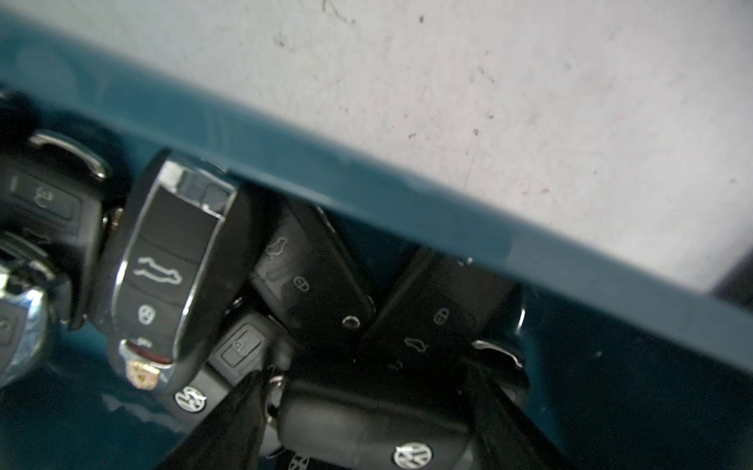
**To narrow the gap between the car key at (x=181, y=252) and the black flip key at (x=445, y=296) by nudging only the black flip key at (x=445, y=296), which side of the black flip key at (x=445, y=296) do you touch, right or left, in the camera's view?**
right

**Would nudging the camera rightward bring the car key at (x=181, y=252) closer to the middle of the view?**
no

